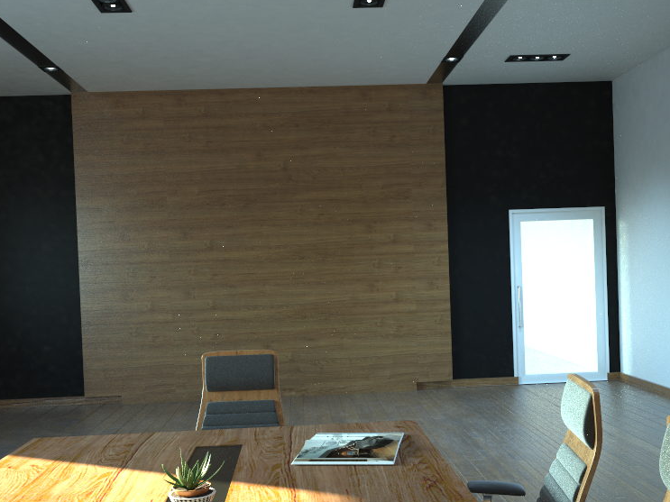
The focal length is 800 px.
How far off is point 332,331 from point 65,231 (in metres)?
3.41

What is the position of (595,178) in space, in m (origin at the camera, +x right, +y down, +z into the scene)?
(3.23, -0.89, 9.92)

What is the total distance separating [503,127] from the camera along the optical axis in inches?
389

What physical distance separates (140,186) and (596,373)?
6.03m

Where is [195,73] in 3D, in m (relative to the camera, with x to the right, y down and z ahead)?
(-1.53, -1.94, 8.84)

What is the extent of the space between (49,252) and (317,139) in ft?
11.5

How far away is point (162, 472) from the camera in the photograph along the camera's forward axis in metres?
2.95

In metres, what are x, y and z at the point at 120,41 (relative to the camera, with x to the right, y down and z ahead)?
(-2.00, -1.95, 7.56)

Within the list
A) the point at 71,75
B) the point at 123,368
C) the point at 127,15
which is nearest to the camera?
the point at 127,15

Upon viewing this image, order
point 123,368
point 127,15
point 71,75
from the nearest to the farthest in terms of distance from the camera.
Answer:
1. point 127,15
2. point 71,75
3. point 123,368

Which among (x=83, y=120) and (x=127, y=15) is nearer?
(x=127, y=15)

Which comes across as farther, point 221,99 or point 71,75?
point 221,99

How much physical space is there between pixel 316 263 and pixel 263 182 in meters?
1.16

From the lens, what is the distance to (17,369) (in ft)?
31.3

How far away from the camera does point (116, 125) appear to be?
9.55 metres

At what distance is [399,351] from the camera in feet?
31.7

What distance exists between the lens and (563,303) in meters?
9.89

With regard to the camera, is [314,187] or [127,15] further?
[314,187]

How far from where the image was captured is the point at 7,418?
878cm

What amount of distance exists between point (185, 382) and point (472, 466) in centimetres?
456

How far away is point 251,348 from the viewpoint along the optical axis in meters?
9.57

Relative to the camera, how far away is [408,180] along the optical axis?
9.70 meters

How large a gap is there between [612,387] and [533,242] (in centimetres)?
197
